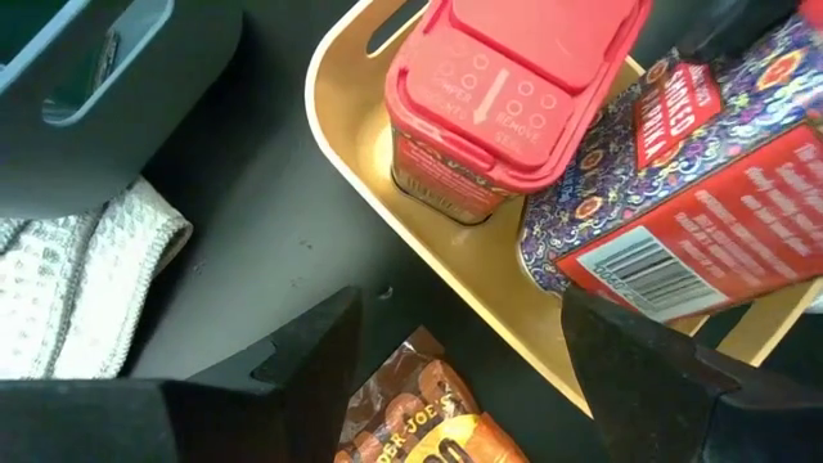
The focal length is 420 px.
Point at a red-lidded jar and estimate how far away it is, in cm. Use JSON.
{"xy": [507, 64], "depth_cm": 9.8}
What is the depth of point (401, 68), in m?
0.098
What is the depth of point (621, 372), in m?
0.080
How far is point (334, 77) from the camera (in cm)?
13.2
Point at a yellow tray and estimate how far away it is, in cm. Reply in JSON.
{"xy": [470, 255], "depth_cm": 17.5}
